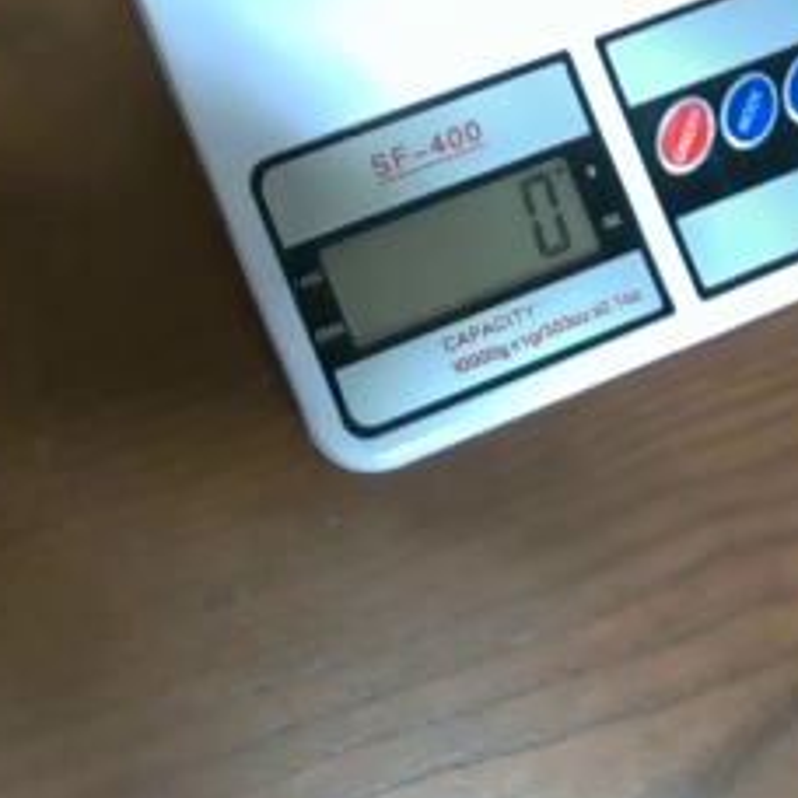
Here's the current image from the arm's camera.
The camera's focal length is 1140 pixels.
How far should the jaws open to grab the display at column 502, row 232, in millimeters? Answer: about 21 mm
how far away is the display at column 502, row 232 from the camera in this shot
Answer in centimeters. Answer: about 22 cm
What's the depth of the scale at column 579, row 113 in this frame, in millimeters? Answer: about 221 mm
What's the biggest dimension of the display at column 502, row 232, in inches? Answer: about 2 in
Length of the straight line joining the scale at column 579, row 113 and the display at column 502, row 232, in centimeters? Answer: about 3 cm
